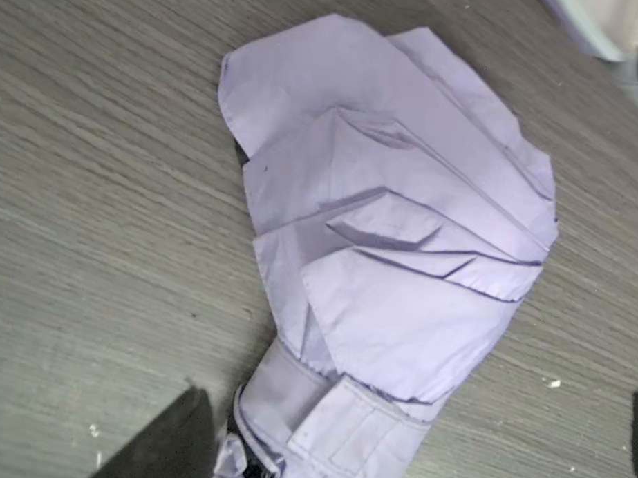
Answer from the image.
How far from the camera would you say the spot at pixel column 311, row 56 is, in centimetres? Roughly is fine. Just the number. 16
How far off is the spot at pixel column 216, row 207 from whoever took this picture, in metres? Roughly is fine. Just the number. 0.19
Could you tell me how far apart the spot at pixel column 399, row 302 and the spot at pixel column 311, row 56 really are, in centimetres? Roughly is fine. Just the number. 9
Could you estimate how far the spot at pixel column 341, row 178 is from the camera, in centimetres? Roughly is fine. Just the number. 15
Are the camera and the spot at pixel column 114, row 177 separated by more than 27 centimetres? no
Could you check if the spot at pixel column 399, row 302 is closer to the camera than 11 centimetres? no
